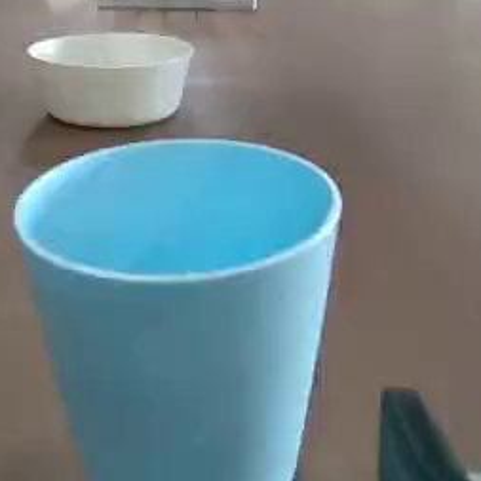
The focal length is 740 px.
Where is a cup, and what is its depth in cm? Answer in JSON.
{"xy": [177, 329], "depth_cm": 15.5}
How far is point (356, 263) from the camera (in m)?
0.33
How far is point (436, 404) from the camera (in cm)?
23.8
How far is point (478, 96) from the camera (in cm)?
61.2
